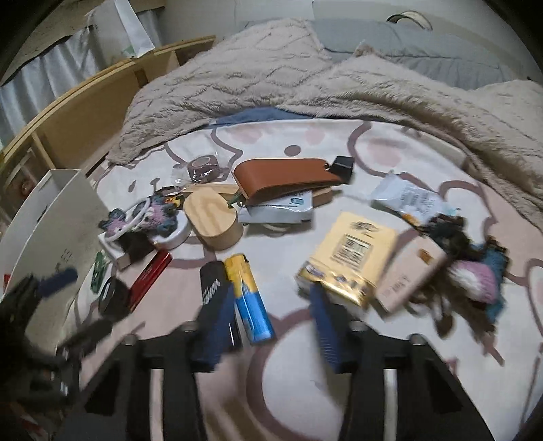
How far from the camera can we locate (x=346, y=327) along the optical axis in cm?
8.0

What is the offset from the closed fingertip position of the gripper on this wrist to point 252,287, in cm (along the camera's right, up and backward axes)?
(-1.7, -0.5, -3.2)

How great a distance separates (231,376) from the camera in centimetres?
12.3

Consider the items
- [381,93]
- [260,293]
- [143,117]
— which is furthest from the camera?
[143,117]

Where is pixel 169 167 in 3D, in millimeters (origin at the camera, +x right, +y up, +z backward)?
(-190, 121, -337)

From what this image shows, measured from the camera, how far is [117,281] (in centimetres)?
17.4

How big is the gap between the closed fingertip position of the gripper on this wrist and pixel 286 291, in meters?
0.034

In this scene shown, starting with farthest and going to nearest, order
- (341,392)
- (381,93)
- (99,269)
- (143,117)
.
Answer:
1. (143,117)
2. (381,93)
3. (99,269)
4. (341,392)

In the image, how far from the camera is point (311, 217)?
0.186m

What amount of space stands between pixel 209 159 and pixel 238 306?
0.216 metres

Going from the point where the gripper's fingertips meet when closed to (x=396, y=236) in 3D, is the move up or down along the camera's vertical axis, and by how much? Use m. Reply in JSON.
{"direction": "up", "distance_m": 0.035}

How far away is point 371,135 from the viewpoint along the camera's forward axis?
24.7cm

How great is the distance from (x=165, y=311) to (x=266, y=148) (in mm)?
259

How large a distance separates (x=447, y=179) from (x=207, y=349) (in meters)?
0.295

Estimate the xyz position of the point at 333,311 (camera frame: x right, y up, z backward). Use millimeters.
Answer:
(29, -37, -93)

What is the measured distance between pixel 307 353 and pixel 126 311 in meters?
0.186

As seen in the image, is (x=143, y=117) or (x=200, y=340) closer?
(x=200, y=340)

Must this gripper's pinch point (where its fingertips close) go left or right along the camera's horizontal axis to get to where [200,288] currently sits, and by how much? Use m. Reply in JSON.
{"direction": "left", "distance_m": 0.068}

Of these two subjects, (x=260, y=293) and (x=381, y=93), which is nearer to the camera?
(x=260, y=293)

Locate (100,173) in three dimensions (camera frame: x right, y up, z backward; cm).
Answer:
(-42.1, 14.8, -36.5)

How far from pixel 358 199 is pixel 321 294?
0.440ft

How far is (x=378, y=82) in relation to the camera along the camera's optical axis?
10.65 inches

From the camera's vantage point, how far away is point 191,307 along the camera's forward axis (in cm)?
16.7

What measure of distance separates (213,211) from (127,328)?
6.15 inches

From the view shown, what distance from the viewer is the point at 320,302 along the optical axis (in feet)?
0.344

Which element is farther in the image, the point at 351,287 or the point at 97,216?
the point at 97,216

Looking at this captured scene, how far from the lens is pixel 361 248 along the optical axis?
14.2 centimetres
